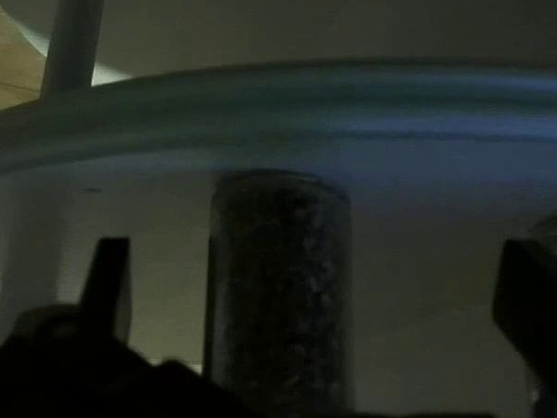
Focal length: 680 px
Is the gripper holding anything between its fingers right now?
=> No, the dark fingers are open and spread apart, with nothing gripped between them.
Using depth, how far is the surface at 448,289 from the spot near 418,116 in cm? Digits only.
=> 15.0
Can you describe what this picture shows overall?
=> It is a dim, blurry view of a clear cylindrical container with dark, speckled contents, standing on a pale surface. A curved, greenish-grey rim runs across the picture behind it, with a pale post at the upper left. Dark gripper fingers show at the left and right edges.
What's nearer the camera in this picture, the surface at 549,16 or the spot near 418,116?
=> spot near 418,116
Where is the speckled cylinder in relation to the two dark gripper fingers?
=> In this view, it is between the two fingers.
